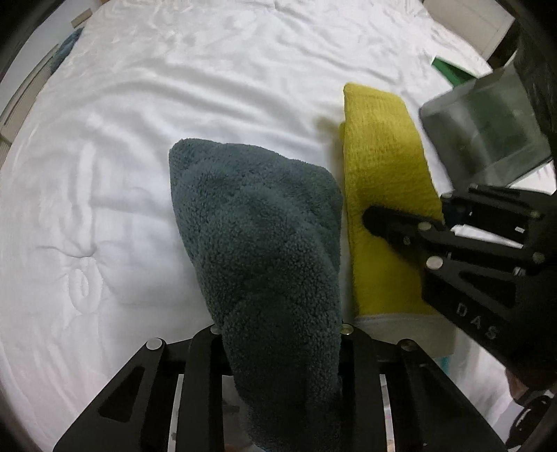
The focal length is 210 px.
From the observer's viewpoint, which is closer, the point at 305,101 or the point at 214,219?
the point at 214,219

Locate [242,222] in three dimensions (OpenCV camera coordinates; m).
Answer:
(-0.011, -0.004, 0.064)

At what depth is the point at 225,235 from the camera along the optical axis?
0.063 metres

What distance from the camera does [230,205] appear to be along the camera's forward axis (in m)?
0.067

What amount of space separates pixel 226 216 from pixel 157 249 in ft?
0.275

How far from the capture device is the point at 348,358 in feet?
0.202

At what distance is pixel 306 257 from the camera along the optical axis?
0.206 feet

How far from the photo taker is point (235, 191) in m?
0.069

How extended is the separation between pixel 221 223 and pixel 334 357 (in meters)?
0.055

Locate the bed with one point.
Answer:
(104, 139)

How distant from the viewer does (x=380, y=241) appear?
0.116 meters

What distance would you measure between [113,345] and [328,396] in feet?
0.475

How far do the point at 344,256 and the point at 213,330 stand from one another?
98 millimetres

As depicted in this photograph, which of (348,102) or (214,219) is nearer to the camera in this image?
(214,219)

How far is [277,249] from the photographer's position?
6.2cm

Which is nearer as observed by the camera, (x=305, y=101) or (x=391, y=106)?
(x=391, y=106)

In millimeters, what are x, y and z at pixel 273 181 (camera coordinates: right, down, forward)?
(-2, -19, 72)

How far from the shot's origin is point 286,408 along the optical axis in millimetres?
53
